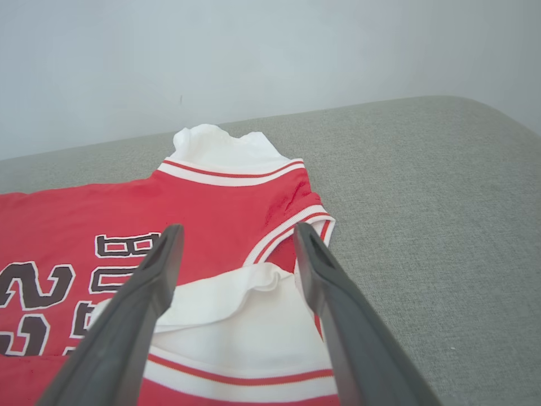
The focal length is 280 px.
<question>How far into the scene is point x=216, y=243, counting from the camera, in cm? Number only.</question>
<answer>22.4</answer>
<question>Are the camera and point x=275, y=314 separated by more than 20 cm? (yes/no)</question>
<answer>no</answer>
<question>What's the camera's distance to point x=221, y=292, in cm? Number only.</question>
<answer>17.6</answer>
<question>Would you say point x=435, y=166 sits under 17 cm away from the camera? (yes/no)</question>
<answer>no</answer>
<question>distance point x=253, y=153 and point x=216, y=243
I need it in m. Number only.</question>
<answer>0.130</answer>
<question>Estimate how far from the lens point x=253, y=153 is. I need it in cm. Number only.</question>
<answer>31.4</answer>
